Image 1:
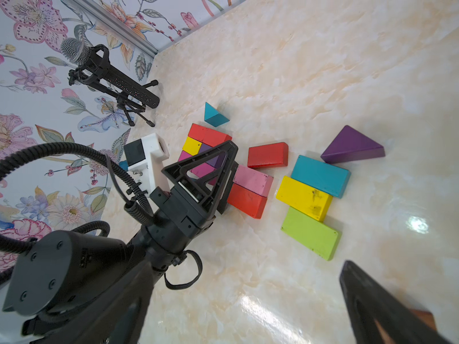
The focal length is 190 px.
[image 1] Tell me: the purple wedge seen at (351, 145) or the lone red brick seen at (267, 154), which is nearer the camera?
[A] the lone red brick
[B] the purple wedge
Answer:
[B]
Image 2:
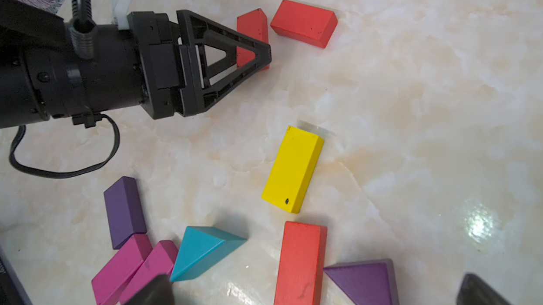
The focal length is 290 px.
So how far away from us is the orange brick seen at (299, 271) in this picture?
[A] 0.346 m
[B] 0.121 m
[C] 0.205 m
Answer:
[C]
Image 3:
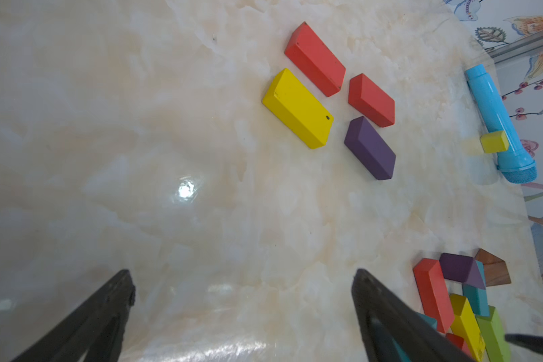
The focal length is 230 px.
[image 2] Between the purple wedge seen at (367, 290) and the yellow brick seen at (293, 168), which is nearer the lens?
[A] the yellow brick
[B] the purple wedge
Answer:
[B]
